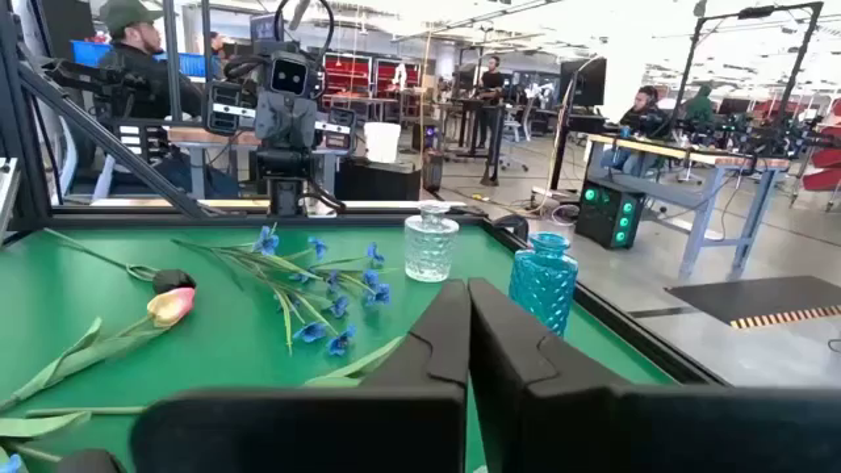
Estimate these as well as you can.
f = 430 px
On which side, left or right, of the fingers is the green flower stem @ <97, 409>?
left
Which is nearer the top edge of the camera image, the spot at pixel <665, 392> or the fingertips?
the fingertips
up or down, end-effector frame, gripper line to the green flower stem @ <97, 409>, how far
17.3 centimeters down
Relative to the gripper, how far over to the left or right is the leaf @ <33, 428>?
26.8 centimeters to the left
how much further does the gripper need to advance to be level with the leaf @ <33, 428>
approximately 12.2 centimeters
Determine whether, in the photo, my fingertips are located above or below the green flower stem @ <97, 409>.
above
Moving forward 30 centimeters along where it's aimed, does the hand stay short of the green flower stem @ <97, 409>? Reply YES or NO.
NO
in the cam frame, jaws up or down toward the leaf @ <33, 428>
down
